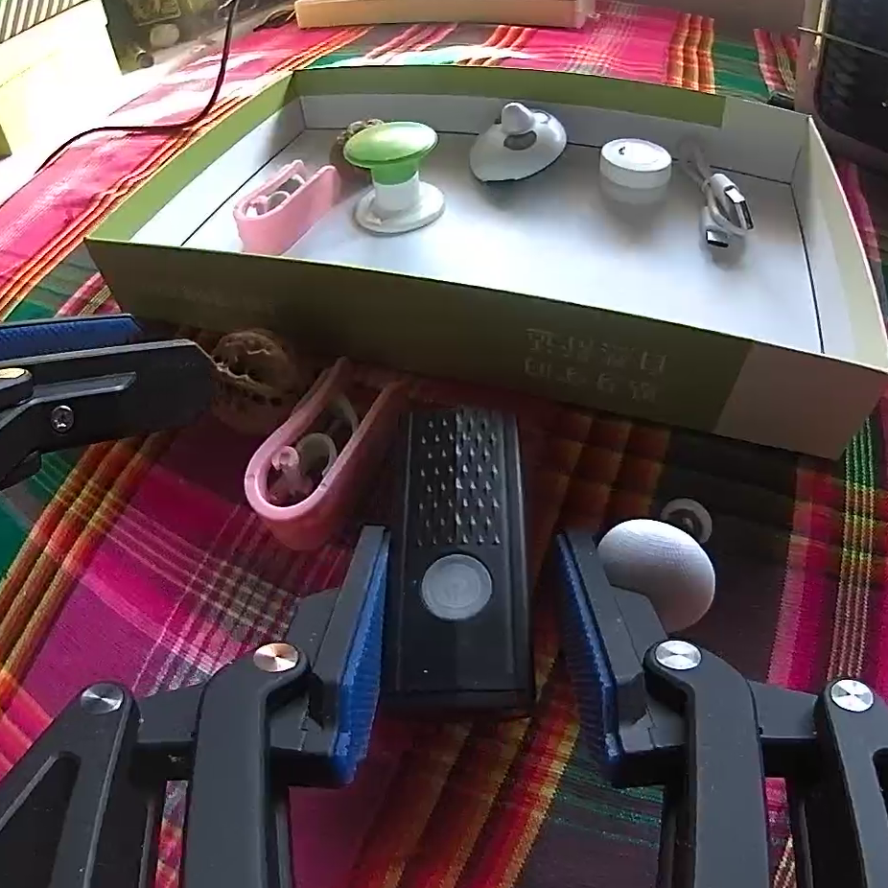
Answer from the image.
To carry something from the power strip over to the pink clip, which direction in the camera image does the arm travel, right or left? Format: JSON

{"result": "left"}

Assuming the round button at (455, 587) and the power strip were identical in real size, which would cover fewer pixels, the round button at (455, 587) or the power strip? Format: JSON

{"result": "the power strip"}

If a robot used the power strip's position as its estimate of where the pink clip is, which way would that estimate be off in the image, right or left? Format: JSON

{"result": "right"}

For someone standing across from the camera and looking straight back at it, is the round button at (455, 587) to the right or left of the walnut? Format: JSON

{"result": "left"}

If the round button at (455, 587) and the walnut are sorted by x with reverse=False, which ends up last, the walnut or the round button at (455, 587)? Format: JSON

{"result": "the round button"}

